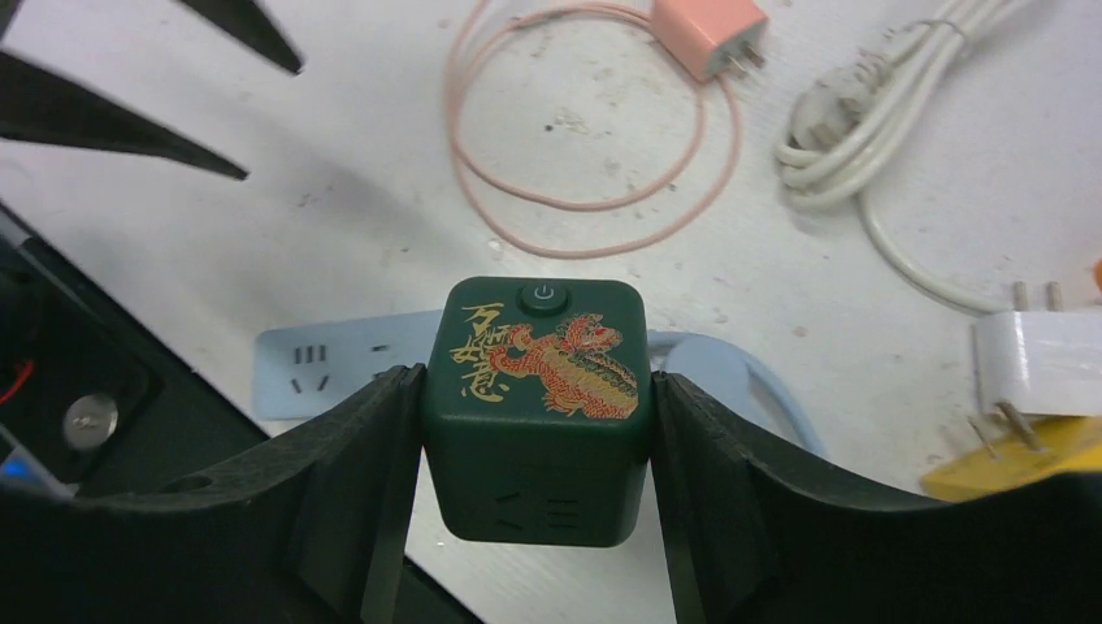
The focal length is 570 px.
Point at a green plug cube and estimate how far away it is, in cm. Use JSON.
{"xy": [537, 389], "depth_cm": 13.0}
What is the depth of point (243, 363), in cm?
29.8
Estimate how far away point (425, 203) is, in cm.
30.3
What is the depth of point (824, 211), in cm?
27.4
